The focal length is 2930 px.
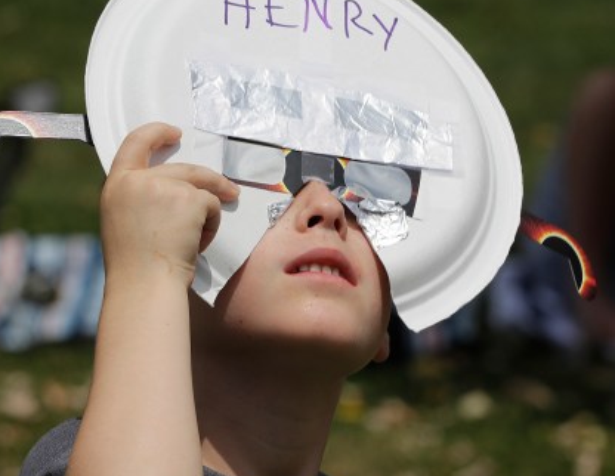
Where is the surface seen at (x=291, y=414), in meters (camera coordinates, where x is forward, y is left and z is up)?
(3.40, 0.02, -0.20)

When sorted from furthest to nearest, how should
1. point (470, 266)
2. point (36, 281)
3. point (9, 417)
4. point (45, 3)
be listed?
point (45, 3)
point (36, 281)
point (9, 417)
point (470, 266)

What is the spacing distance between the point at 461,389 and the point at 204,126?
7597 millimetres

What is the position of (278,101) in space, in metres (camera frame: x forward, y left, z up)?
(3.41, 0.03, 0.16)

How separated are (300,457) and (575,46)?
1793 centimetres

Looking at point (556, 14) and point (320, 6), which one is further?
point (556, 14)

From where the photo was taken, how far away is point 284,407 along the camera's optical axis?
3.37m

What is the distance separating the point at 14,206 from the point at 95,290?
8.11 feet

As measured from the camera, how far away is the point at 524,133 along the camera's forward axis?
17.7 metres

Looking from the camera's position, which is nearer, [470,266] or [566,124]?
[470,266]

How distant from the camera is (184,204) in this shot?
3.03m

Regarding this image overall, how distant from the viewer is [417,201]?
3.49 m

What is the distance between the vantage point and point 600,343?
1156 centimetres

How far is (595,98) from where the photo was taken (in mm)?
11670

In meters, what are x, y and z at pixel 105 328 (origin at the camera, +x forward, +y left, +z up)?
(2.93, 0.20, -0.09)

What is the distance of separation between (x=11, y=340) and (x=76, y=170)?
189 inches

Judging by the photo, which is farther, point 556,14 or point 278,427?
point 556,14

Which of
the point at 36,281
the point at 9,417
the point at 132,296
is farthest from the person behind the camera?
the point at 36,281

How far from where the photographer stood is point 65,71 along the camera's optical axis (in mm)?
19390

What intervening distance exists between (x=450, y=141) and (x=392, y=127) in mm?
110

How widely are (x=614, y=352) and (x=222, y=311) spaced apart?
8.21 meters

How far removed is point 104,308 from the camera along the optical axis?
2.98 m

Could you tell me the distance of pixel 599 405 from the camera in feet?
34.9
